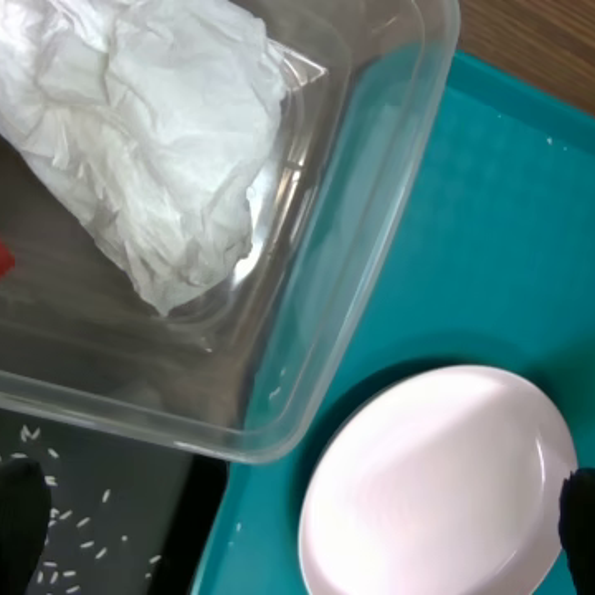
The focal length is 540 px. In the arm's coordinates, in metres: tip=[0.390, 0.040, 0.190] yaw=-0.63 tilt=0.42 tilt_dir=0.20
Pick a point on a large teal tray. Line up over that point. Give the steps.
Large teal tray: pixel (561, 273)
Spot straight below the gripper: (199, 309)
Gap right in the picture ≈ 0.226 m
Gap up in the picture ≈ 0.014 m
Picture right, in the arm's axes = (cos(yaw), sin(yaw)) = (cos(-0.63), sin(-0.63)) = (0.808, -0.589)
Picture up, in the arm's axes = (-sin(yaw), cos(yaw)) = (0.589, 0.808)
Move = gap right × picture right + gap up × picture up = 0.226 × (0.808, -0.589) + 0.014 × (0.589, 0.808) = (0.191, -0.122) m
Goal = tip + move = (0.390, 0.040) + (0.191, -0.122) = (0.581, -0.082) m
Distance to move = √(0.191² + (-0.122)²) = 0.227 m
Lined up before the move (within 0.02 m)? 0.227 ≥ 0.02, so no
